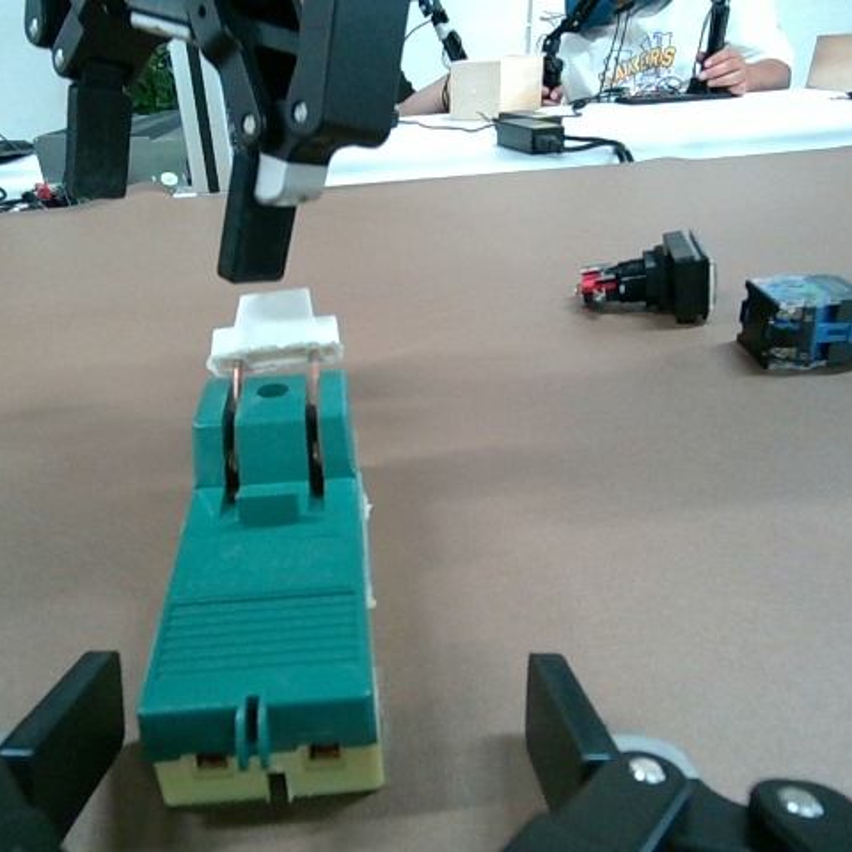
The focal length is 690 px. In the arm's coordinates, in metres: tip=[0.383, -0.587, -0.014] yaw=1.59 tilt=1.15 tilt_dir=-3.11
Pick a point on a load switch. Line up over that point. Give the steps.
Load switch: pixel (265, 588)
Spot straight below the gripper: (324, 693)
Offset right in the picture ≈ -0.009 m
Offset up in the picture ≈ -0.003 m
Picture right, in the arm's axes = (cos(yaw), sin(yaw)) = (cos(1.59), sin(1.59)) = (-0.019, 1.000)
Picture up, in the arm's axes = (-sin(yaw), cos(yaw)) = (-1.000, -0.019)
Move = offset right * picture right + offset up * picture up = -0.009 * (-0.019, 1.000) + (-0.003) * (-1.000, -0.019) = (0.003, -0.009) m
Goal = tip + move = (0.383, -0.587) + (0.003, -0.009) = (0.386, -0.596) m
Distance to move = sqrt(0.003^2 + (-0.009)^2) = 0.009 m
Already lined up (within 0.02 m)? 0.009 < 0.02, so yes
